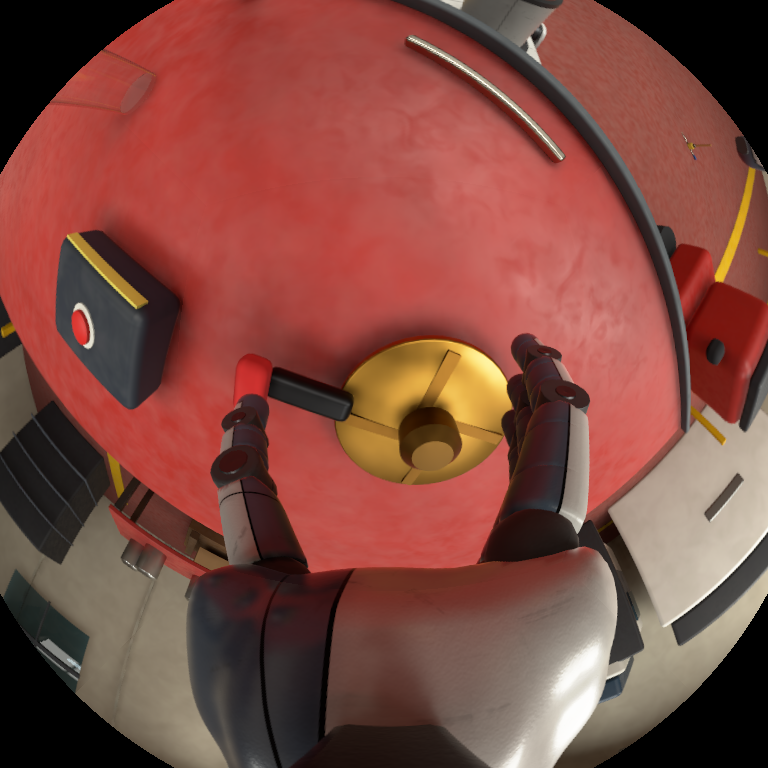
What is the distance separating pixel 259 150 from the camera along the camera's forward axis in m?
0.14

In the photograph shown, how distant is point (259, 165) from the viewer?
0.15m

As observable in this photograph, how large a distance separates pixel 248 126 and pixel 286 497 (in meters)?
0.46

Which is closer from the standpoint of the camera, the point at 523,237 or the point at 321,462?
the point at 523,237

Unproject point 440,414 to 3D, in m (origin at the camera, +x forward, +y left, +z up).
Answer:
(0.223, -0.049, -0.026)

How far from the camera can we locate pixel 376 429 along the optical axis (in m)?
0.24

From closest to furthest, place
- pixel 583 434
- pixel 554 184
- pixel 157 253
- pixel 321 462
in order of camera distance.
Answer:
1. pixel 583 434
2. pixel 554 184
3. pixel 157 253
4. pixel 321 462

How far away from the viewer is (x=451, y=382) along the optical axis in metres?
0.22

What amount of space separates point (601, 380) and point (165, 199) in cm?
53.8

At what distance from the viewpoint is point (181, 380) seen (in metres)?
0.26

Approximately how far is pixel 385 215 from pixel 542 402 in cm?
18.5

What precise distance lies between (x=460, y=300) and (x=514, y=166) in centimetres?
13.8

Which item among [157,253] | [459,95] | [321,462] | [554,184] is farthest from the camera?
[321,462]

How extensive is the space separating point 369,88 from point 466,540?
2.122 ft

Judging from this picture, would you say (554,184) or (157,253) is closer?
(554,184)

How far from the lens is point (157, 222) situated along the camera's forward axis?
164 mm

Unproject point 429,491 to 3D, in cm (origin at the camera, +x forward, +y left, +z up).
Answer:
(34.1, -6.3, -14.9)

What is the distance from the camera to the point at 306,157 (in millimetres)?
153

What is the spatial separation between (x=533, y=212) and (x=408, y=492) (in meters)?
0.36

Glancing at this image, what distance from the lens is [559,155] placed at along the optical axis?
12.9 cm

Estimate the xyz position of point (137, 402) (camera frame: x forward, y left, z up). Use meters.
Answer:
(0.203, 0.276, -0.021)

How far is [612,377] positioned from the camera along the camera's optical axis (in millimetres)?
252
